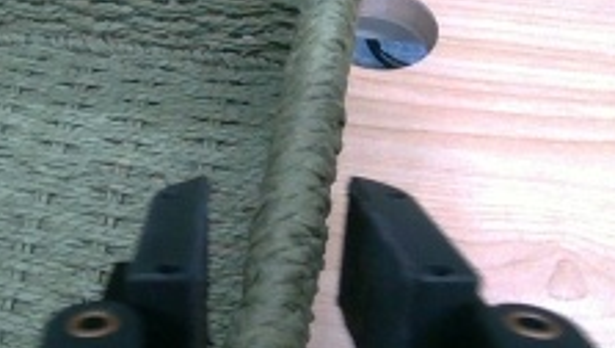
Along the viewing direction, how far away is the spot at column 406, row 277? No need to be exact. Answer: approx. 3 in
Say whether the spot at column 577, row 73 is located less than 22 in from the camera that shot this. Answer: yes
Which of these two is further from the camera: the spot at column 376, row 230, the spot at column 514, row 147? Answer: the spot at column 514, row 147
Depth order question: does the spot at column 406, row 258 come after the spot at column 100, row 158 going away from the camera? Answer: no
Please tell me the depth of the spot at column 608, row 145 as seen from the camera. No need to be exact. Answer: approx. 9 in
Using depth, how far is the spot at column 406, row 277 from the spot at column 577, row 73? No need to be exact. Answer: approx. 8 in
